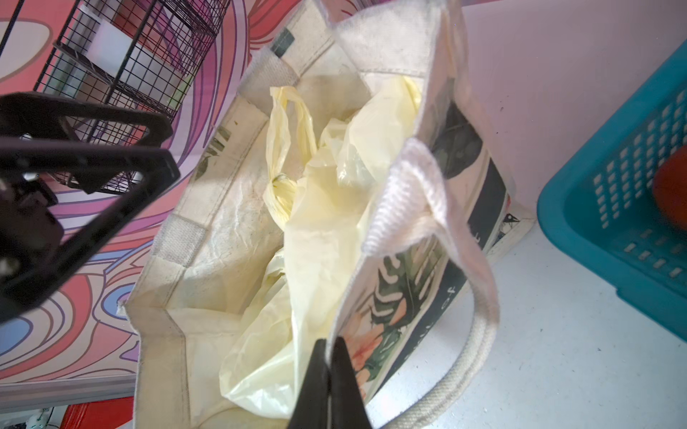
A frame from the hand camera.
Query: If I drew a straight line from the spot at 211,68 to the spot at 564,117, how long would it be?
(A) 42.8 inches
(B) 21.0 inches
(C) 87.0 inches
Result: (B)
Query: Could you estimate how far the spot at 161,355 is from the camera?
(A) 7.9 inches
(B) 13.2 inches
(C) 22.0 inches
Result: (A)
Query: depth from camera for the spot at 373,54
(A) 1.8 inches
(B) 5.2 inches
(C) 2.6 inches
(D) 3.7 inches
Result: (B)
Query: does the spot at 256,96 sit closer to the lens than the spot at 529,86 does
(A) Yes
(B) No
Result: (A)
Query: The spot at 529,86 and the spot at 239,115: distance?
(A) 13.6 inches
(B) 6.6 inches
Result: (A)
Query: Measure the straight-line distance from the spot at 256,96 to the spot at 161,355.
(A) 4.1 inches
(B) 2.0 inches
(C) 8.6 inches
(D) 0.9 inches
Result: (C)
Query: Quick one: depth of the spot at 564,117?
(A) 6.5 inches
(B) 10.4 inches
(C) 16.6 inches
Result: (B)
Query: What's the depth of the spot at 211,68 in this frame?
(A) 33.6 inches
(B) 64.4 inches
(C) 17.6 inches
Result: (C)
